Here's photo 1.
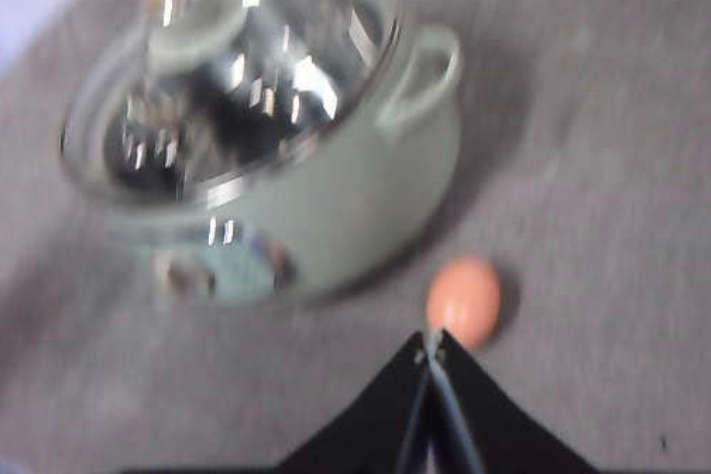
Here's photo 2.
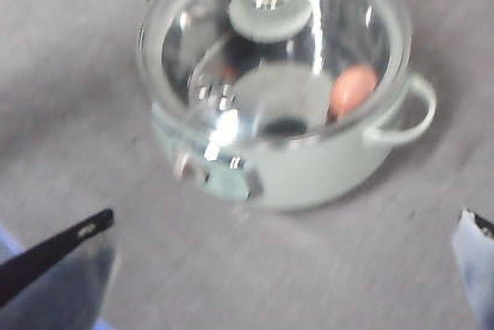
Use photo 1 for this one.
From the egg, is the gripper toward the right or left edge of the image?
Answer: left
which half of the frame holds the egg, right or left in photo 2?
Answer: right
